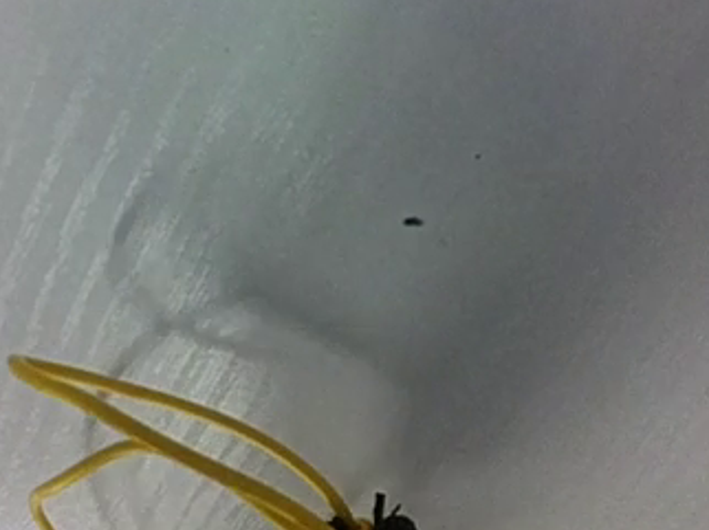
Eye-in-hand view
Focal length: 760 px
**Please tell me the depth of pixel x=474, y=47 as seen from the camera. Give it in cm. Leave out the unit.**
8.7

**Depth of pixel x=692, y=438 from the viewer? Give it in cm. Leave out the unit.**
10.0

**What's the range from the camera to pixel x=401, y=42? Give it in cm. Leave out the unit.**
8.8

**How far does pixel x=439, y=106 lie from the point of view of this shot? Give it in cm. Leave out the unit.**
9.0

